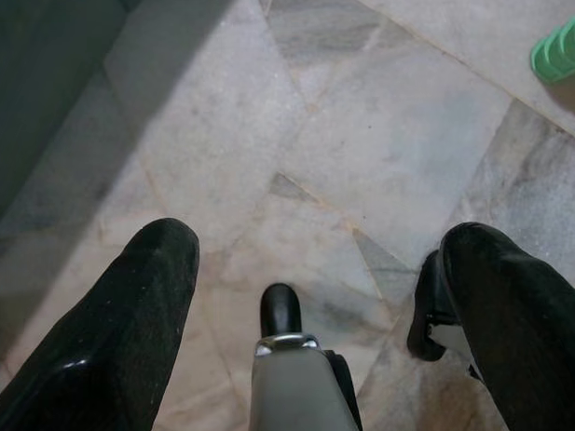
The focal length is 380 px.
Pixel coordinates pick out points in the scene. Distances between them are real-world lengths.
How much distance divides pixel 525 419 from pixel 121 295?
0.248 ft

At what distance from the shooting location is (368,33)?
67.8 cm

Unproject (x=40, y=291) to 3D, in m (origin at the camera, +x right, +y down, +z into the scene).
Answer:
(-0.428, 0.133, 0.662)

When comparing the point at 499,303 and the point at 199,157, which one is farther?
the point at 199,157

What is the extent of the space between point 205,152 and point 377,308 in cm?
41.0

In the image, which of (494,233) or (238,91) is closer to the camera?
(494,233)

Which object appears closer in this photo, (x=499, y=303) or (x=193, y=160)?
(x=499, y=303)

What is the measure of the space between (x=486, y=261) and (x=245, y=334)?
62.8 centimetres

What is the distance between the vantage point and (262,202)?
66.7 centimetres

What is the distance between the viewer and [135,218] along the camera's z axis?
66.3cm

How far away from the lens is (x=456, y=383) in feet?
2.204

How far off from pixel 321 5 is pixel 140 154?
41.9 centimetres

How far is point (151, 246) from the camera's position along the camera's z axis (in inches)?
3.22

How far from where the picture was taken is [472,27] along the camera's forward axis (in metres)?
0.687

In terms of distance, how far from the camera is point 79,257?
26.06 inches

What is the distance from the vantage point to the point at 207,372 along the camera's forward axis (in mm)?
663

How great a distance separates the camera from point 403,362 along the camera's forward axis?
0.669 metres

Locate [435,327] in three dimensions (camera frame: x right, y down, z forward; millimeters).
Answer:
(226, 171, 571)

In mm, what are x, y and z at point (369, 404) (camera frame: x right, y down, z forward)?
(145, 336, 667)

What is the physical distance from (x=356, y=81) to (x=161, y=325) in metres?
0.672

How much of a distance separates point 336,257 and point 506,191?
33.6 cm
